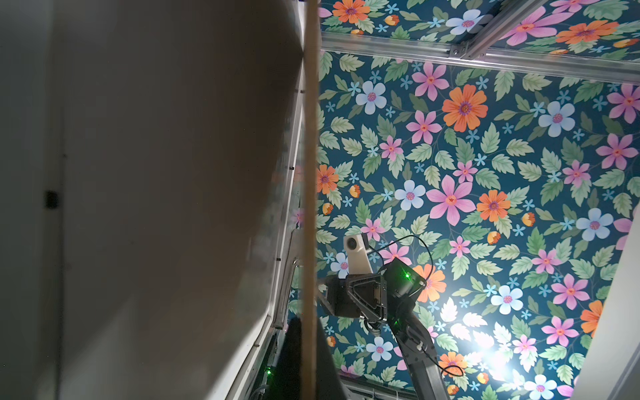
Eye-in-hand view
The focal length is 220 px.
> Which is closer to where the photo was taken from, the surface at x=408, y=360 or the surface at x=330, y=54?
The surface at x=408, y=360 is nearer.
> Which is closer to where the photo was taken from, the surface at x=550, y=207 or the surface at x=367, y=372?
The surface at x=367, y=372 is nearer.
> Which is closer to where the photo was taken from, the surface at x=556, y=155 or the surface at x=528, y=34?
The surface at x=528, y=34 is nearer.
